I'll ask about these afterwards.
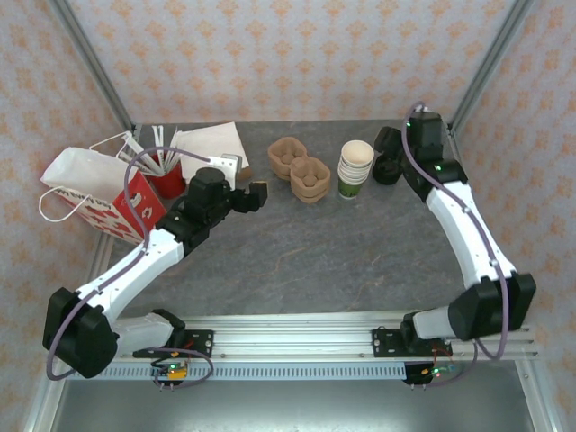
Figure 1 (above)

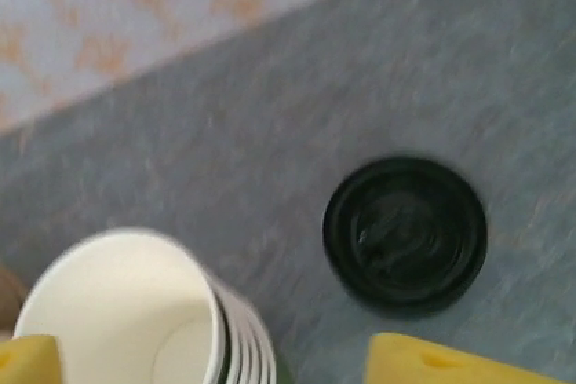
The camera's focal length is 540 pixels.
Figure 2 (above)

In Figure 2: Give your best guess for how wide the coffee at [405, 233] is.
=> 9.0 cm.
